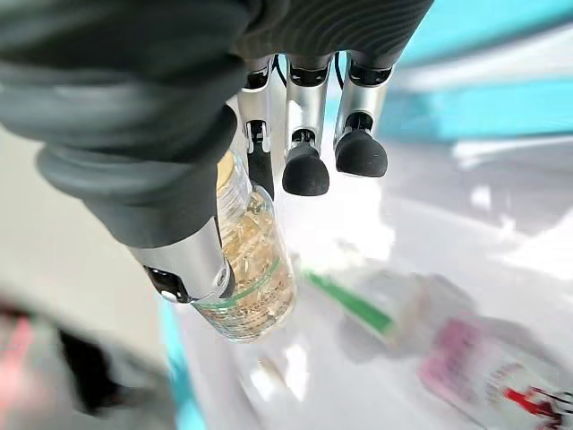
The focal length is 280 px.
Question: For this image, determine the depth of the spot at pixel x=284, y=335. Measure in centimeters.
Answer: Maybe 40.2 cm.

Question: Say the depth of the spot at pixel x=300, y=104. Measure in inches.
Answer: Somewhere near 4.5 in.

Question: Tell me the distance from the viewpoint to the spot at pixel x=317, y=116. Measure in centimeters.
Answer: I'd say 12.0 cm.

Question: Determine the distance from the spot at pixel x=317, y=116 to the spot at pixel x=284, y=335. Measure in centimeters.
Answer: Around 35.4 cm, point to point.

